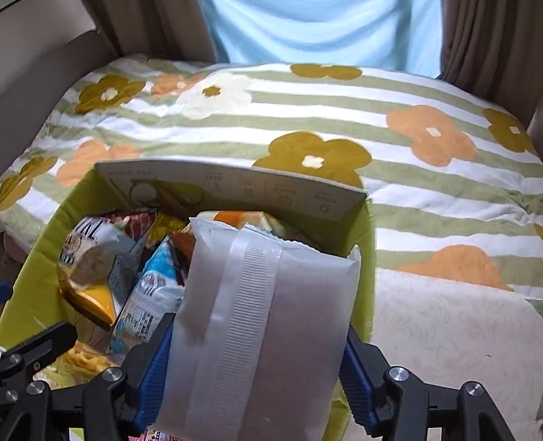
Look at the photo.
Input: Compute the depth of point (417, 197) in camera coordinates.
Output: 58 cm
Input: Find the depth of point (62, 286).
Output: 20 cm
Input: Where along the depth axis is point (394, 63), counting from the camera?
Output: 111 cm
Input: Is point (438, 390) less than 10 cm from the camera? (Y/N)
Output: Y
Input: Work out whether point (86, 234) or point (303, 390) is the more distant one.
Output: point (86, 234)
